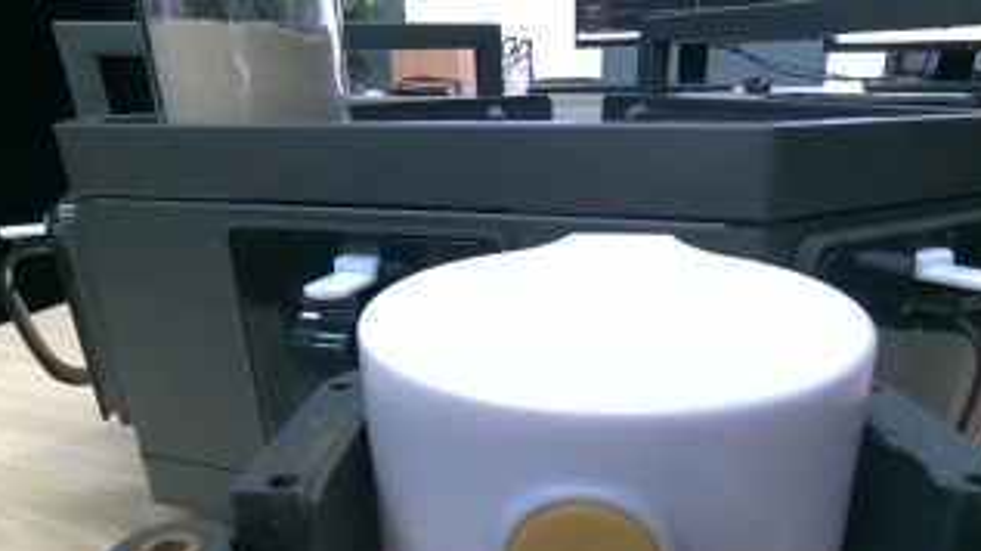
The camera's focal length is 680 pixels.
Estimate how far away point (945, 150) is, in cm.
17.7
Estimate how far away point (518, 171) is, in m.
0.187
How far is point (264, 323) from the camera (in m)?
0.237
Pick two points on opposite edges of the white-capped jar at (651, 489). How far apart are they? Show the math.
Physical size ≈ 5.2 cm
Endpoints: (382, 489), (846, 489)
Size in the image = 846 - 382 = 464 px
